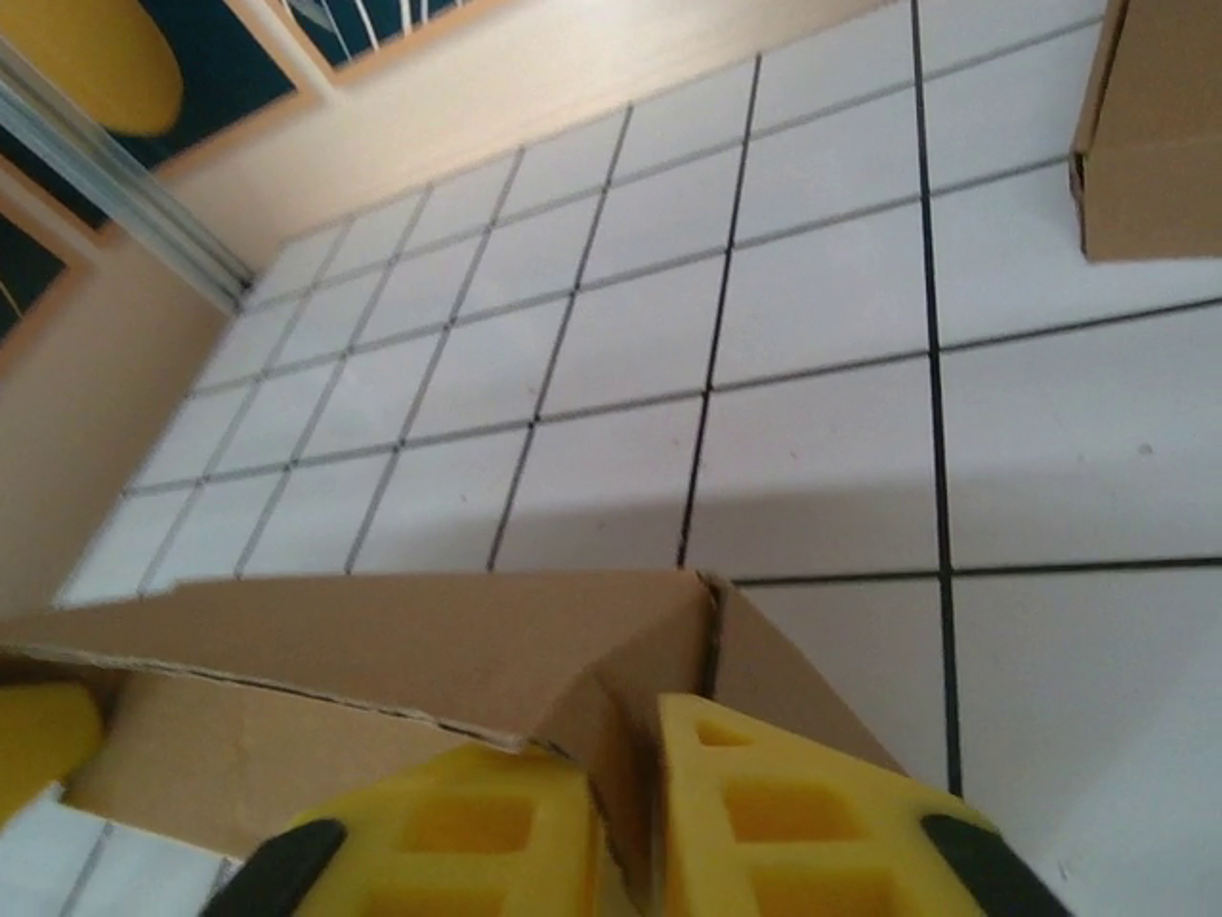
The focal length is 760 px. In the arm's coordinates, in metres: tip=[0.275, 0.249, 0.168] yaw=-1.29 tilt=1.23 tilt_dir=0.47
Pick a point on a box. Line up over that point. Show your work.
Box: at (1148, 144)
Where the gripper would land: (627, 745)
Offset right in the image: about 0.143 m
Offset up in the image: about 0.208 m
Image right, in the arm's axes = (cos(yaw), sin(yaw)) = (cos(-1.29), sin(-1.29)) = (0.277, -0.961)
Image up, in the arm's axes = (-sin(yaw), cos(yaw)) = (0.961, 0.277)
Move = offset right * image right + offset up * image up = 0.143 * (0.277, -0.961) + 0.208 * (0.961, 0.277) = (0.239, -0.080) m
Goal = tip + move = (0.275, 0.249) + (0.239, -0.080) = (0.514, 0.169) m
Length of the move = sqrt(0.239^2 + (-0.080)^2) = 0.252 m
Lined up already (within 0.02 m)? 0.252 >= 0.02, so no
